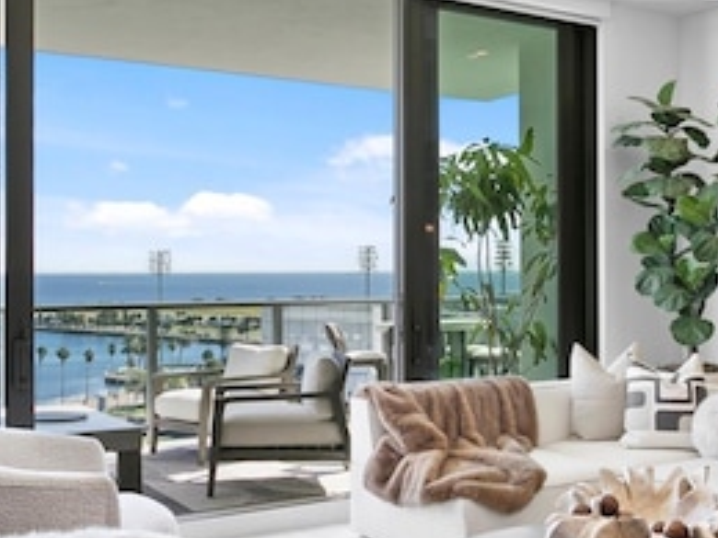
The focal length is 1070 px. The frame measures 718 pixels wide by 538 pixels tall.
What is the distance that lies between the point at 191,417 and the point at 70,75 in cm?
299

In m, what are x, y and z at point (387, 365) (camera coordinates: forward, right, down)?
(5.69, 0.16, 0.51)

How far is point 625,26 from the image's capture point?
6066 mm

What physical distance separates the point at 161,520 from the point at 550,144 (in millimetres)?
3553

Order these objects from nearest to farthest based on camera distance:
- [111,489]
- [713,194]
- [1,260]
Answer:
[111,489] → [1,260] → [713,194]

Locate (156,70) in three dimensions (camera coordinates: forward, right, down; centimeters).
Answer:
(798, -148, -147)

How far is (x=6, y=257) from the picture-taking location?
14.5 ft

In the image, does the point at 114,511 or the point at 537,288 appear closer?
the point at 114,511

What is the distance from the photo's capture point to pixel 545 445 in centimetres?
491

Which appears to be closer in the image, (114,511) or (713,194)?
(114,511)

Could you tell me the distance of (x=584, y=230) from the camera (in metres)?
6.06

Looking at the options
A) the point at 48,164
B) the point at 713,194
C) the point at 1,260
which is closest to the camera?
the point at 1,260

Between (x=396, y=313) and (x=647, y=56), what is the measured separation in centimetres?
222

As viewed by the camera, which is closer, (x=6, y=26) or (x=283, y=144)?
(x=6, y=26)

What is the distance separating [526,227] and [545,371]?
0.82m

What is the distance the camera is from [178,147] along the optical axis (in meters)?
8.09

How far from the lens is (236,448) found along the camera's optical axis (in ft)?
17.8

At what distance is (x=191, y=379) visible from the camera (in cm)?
611

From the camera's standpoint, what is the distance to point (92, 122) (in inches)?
307

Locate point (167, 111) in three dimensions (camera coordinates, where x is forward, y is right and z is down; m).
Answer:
(8.10, -1.42, -1.18)

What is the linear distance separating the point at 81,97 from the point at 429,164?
336 centimetres

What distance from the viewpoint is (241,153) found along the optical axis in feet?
27.0

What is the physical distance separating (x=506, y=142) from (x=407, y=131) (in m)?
0.71
